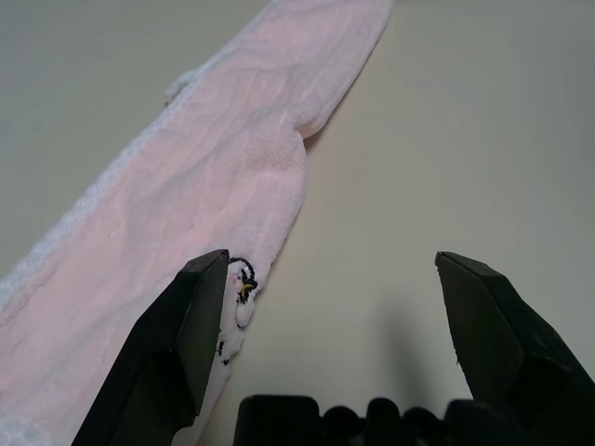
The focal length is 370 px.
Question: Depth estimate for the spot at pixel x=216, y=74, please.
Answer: 256mm

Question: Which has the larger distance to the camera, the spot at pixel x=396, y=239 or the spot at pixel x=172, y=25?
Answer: the spot at pixel x=172, y=25

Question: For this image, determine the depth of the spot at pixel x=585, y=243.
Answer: 171mm

